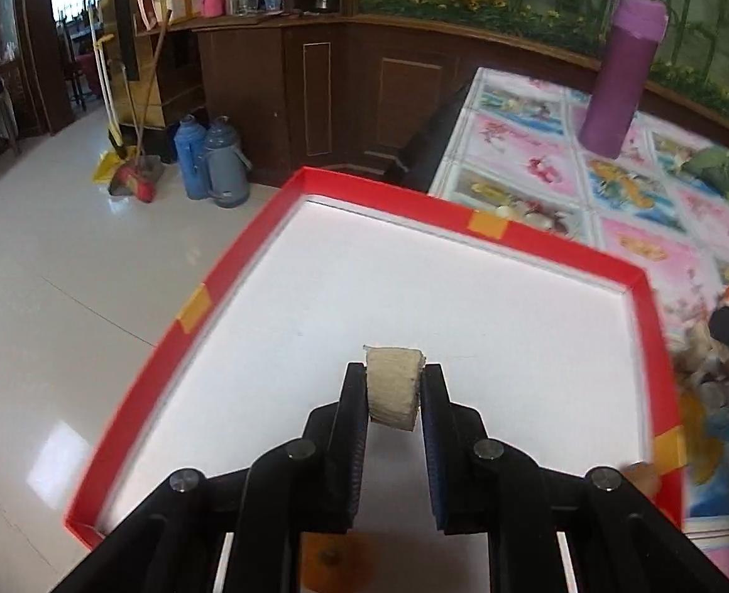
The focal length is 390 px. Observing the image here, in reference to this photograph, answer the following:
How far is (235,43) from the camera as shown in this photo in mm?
1175

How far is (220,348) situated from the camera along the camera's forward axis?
7.67 inches

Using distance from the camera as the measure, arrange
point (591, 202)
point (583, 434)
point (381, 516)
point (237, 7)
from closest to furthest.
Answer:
point (381, 516)
point (583, 434)
point (591, 202)
point (237, 7)

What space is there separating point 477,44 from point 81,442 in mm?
1773

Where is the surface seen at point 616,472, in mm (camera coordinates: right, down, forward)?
(53, 39, 64)

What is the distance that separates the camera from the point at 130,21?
1245 mm

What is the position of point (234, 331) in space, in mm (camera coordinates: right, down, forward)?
(-71, 19, 203)

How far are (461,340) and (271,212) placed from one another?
14.0cm

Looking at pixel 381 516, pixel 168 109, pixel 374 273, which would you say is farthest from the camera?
pixel 168 109

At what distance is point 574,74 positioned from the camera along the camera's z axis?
99.5 cm

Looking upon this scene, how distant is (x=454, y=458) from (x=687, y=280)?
334 millimetres

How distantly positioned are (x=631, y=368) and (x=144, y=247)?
5.339 ft

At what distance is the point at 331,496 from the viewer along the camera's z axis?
0.073 m

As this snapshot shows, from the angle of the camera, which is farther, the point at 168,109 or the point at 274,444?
the point at 168,109

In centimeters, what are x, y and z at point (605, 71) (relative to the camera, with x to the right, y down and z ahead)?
(28.8, -27.0, 34.2)

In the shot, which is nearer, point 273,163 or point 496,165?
point 496,165

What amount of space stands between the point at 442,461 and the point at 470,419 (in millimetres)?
18

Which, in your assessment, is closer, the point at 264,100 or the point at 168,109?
the point at 264,100

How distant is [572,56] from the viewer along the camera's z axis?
96.3cm

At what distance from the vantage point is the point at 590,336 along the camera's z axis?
0.218 m

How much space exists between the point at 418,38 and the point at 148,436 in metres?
1.378

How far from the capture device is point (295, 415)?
6.89 inches

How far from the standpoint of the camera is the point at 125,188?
5.370ft
